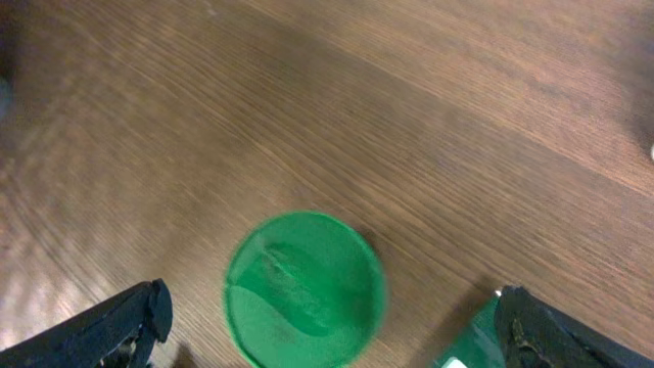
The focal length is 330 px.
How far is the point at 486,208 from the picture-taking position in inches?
8.07

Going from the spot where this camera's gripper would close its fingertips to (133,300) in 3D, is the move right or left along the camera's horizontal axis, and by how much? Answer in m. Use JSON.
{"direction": "left", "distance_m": 0.048}

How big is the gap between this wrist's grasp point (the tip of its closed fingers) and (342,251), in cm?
3.6

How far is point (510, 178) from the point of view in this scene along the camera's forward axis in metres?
0.21

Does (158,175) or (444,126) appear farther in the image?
(158,175)

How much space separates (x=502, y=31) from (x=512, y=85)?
0.149 feet

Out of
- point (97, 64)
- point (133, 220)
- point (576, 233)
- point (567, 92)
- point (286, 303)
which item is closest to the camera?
point (286, 303)

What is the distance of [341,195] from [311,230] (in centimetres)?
9.5

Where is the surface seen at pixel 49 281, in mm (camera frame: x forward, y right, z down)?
(256, -214, 77)

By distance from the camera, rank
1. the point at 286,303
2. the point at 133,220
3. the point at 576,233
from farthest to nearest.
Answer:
the point at 133,220 → the point at 576,233 → the point at 286,303

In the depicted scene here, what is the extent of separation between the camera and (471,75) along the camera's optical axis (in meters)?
0.23

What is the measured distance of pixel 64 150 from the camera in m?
0.29

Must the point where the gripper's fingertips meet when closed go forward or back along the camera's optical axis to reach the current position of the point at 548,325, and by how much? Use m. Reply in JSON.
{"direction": "back", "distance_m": 0.022}

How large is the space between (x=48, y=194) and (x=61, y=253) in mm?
57

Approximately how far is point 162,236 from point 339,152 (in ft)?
0.48

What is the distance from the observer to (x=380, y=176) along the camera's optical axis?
22.5 cm

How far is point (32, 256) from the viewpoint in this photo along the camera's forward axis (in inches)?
10.51

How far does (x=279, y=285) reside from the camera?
133 millimetres

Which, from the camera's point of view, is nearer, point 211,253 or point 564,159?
point 564,159

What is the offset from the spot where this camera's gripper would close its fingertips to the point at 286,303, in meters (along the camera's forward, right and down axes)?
(0.036, -0.015, 0.012)

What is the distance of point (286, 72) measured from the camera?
10.53 inches

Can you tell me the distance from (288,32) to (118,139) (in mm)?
173

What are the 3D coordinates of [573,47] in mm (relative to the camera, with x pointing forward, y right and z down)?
(223, 170, -92)

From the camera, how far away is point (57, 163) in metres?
0.29

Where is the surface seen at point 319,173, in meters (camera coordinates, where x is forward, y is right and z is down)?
(0.235, -0.003, -0.007)

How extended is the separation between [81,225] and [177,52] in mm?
169

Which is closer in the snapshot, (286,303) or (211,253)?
(286,303)
